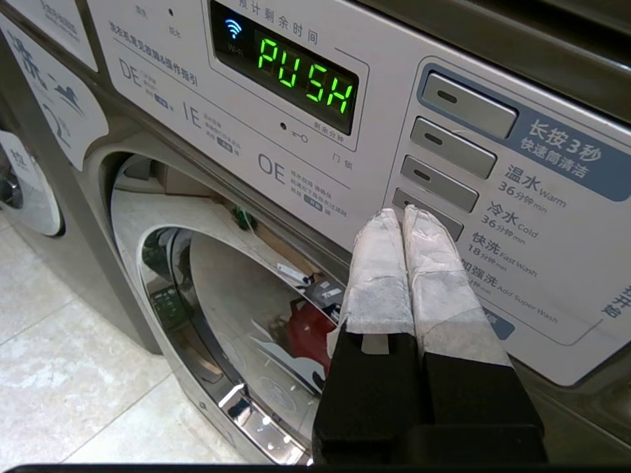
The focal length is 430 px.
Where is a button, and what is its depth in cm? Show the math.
Pixel: (432, 136)
Edge pixels: (413, 127), (492, 168)
Apparent size = √((492 - 413)² + (168 - 127)²) = 89 px
True size ≈ 2.8 cm
Distance = focal length × true size / apparent size = 430 × 2.8 / 89 = 13.5 cm
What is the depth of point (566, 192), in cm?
11.8
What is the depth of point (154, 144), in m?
0.260
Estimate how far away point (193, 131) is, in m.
0.214
